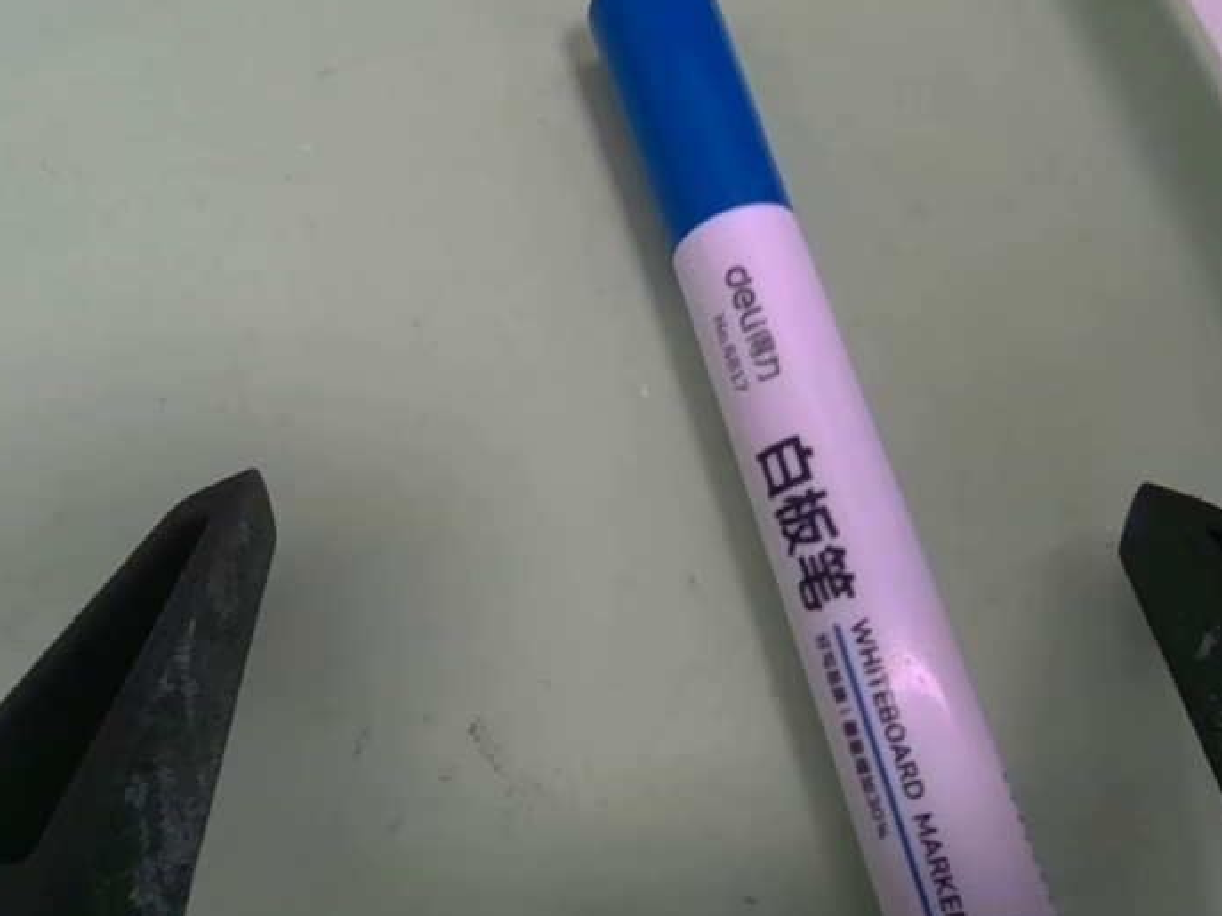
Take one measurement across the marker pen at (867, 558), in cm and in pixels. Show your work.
Physical size ≈ 1.5 cm
Endpoints: (779, 588), (918, 542)
Apparent size = √((918 − 779)² + (588 − 542)²) = 146 px
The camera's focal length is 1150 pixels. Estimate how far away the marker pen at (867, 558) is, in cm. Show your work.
Distance from the camera = focal length × physical size ÷ apparent size = 1150 × 1.5 ÷ 146 = 11.8 cm
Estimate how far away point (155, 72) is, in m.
0.16
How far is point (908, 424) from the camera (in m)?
0.14
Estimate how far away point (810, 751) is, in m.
0.13
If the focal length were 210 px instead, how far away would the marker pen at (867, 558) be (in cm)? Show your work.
Distance from the camera = focal length × physical size ÷ apparent size = 210 × 1.5 ÷ 146 = 2.2 cm
